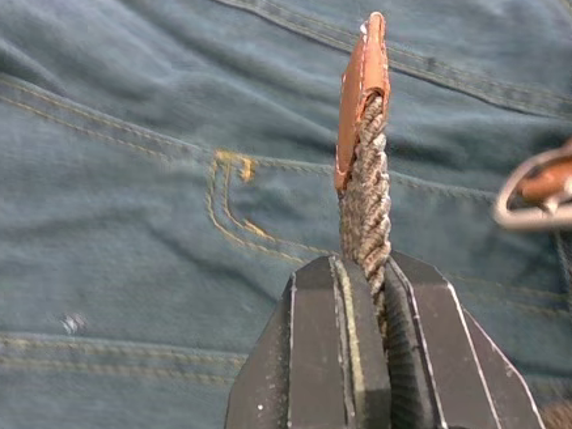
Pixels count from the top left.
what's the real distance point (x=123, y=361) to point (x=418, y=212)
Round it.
12cm
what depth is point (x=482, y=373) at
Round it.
6cm
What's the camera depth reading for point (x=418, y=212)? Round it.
20cm
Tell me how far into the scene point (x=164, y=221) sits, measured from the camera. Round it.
21cm
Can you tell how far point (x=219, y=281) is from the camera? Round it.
19cm
